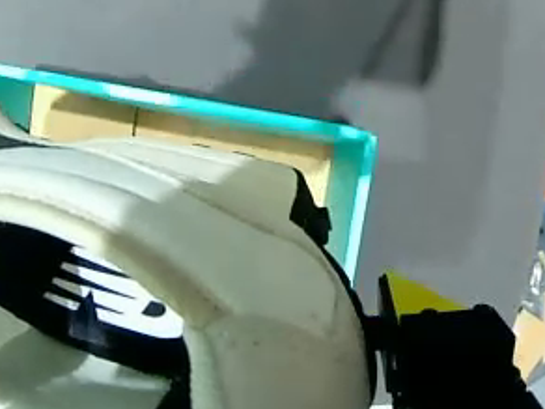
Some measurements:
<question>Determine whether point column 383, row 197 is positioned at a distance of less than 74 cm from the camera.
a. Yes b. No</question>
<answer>a. Yes</answer>
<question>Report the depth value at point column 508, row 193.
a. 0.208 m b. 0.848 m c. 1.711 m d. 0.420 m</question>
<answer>d. 0.420 m</answer>
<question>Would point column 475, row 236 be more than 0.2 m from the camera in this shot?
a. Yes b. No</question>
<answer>a. Yes</answer>
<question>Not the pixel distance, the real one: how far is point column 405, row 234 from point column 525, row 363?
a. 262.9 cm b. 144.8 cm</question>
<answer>b. 144.8 cm</answer>
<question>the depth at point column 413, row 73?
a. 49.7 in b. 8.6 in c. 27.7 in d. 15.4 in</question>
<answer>d. 15.4 in</answer>
